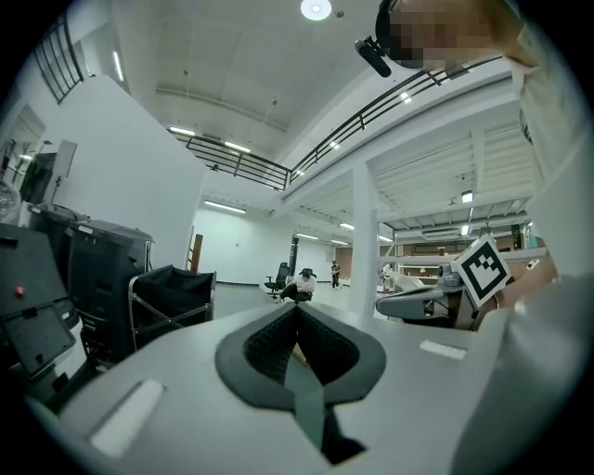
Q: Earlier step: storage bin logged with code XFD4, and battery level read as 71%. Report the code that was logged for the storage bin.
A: The storage bin was logged with code XFD4.
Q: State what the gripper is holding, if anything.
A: Nothing that can be seen
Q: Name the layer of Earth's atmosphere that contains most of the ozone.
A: The stratosphere
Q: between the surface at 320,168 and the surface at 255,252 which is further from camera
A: The surface at 255,252.
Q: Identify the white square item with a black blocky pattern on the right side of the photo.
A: It is a fiducial marker, similar to a QR code.
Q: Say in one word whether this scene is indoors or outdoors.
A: Indoors
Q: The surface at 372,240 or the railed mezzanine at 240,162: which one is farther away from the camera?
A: Looks like the railed mezzanine at 240,162.
